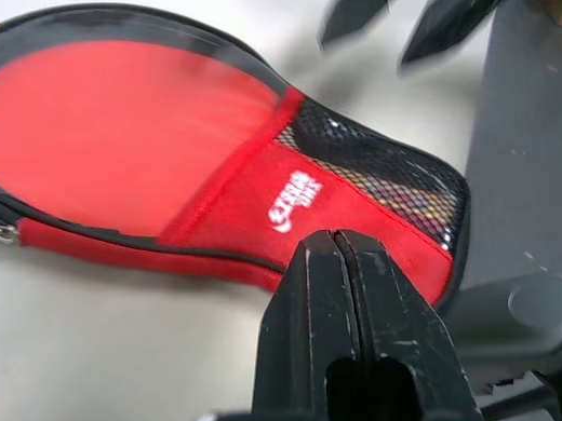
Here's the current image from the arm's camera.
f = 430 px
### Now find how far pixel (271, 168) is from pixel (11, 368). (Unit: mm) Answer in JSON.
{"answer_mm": 132}

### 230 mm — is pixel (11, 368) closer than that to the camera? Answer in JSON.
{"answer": true}

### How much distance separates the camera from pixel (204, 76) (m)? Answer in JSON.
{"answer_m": 0.247}

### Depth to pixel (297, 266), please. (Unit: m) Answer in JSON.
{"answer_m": 0.076}

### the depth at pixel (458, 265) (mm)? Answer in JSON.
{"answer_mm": 192}

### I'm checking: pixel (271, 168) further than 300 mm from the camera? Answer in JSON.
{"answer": false}

